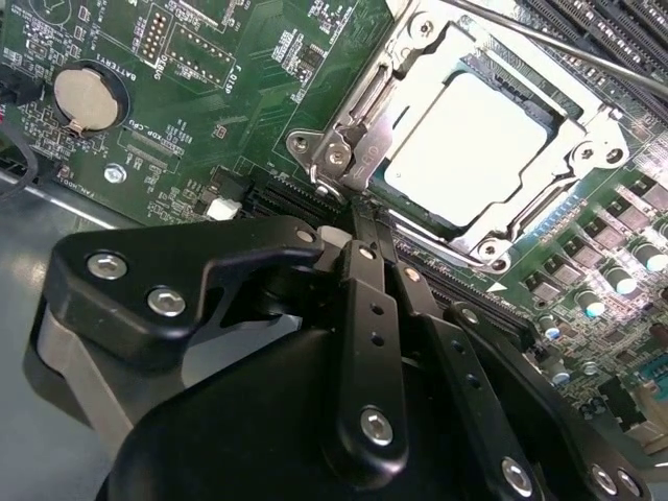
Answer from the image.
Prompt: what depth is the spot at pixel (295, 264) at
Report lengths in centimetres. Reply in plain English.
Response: About 10.7 centimetres.

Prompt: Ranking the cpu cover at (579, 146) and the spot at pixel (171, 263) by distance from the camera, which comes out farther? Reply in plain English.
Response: I'd go with the cpu cover at (579, 146).

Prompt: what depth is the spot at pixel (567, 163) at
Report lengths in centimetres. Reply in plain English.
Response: The depth is 14.2 centimetres.

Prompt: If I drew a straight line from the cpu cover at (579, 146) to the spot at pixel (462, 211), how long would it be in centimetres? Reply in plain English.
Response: Estimated: 4.2 centimetres.

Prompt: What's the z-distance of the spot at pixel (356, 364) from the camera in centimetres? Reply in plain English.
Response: Close to 7.4 centimetres.

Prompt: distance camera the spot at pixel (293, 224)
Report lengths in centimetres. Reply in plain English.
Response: About 11.4 centimetres.

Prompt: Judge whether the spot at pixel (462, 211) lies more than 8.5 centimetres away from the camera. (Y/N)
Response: Y.

